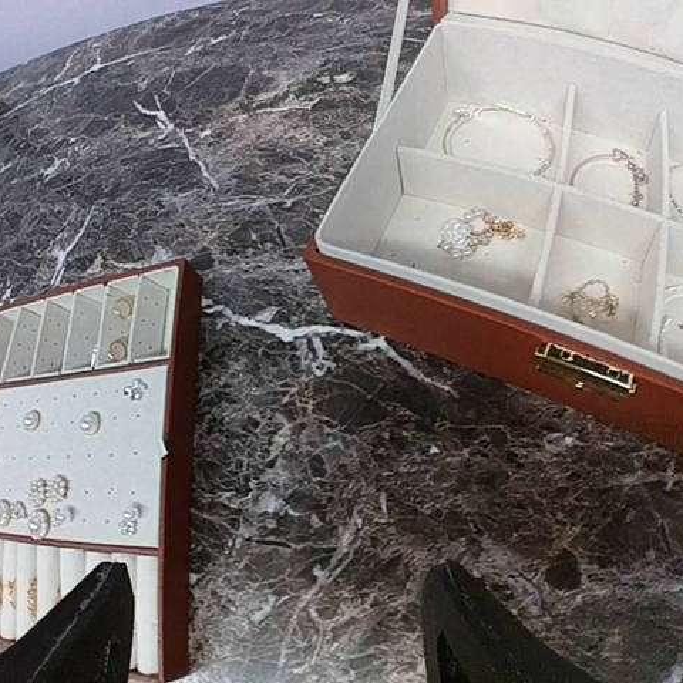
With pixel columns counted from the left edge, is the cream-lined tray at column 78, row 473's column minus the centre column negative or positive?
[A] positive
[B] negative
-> B
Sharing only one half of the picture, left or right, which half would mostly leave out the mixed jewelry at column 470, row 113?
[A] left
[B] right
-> A
